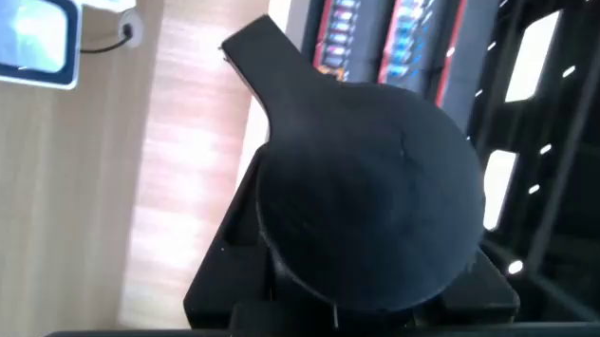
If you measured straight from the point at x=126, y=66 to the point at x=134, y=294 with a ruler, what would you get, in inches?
About 17.8 inches.

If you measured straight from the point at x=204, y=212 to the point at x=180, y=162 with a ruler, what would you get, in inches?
About 4.2 inches.

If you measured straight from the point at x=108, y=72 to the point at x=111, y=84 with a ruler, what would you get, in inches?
About 0.8 inches.

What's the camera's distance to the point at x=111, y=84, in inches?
Close to 19.1 inches.

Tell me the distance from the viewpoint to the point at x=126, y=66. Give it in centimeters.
It's roughly 51.5 centimeters from the lens.

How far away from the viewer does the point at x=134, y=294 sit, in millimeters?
Maybe 638 millimeters.

